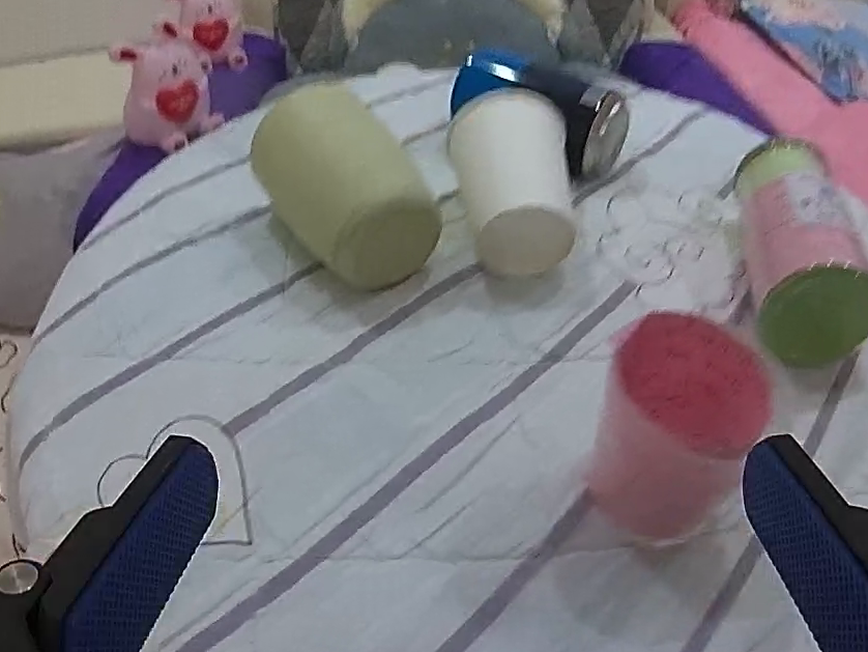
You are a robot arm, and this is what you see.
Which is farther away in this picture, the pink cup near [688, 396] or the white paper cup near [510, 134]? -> the white paper cup
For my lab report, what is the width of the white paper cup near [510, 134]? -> about 5.8 cm
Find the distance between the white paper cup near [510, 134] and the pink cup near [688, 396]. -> about 18.5 cm
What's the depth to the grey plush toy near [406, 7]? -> about 94.1 cm
